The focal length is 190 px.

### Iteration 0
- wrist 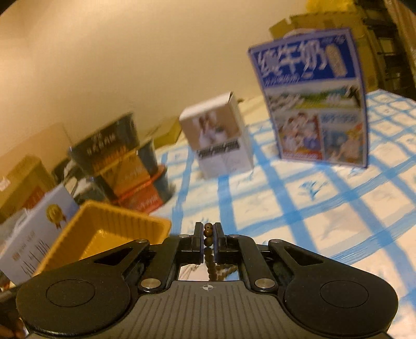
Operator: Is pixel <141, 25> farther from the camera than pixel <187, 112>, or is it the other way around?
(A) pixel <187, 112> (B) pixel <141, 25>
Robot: B
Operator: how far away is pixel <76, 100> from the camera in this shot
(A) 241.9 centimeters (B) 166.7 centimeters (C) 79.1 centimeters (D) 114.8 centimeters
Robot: D

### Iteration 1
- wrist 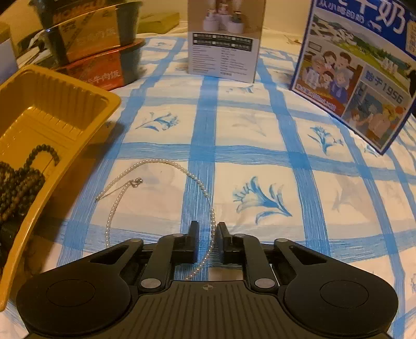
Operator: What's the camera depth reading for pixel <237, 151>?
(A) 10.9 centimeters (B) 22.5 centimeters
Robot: B
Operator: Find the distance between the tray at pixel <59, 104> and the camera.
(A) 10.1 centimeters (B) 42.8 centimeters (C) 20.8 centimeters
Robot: C
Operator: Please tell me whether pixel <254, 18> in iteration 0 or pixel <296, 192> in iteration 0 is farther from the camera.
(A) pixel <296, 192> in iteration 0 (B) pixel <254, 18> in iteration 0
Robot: B
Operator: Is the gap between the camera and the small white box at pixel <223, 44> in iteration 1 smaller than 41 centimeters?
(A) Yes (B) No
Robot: A
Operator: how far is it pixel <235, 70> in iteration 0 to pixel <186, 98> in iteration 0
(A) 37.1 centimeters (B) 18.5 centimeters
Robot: A
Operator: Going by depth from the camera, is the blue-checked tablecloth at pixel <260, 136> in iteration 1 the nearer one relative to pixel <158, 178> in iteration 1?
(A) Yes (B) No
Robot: B
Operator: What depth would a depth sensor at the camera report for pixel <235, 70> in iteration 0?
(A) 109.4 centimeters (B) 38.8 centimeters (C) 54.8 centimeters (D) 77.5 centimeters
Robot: A
